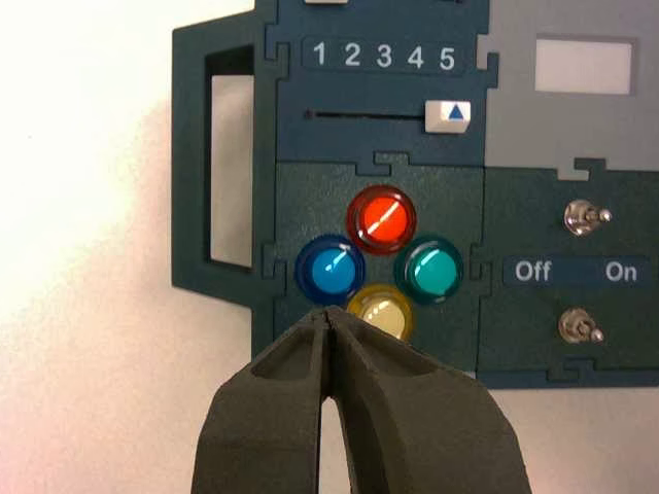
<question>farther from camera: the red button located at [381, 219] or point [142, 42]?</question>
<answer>Point [142, 42]</answer>
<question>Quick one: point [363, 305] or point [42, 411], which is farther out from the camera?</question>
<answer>Point [42, 411]</answer>
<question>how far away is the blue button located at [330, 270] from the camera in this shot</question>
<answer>20.0 centimetres</answer>
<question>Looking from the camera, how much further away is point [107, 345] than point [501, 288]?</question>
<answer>5.5 centimetres</answer>
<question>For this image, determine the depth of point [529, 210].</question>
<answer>22.2 centimetres</answer>
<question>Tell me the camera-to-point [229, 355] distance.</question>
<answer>28.8 centimetres</answer>
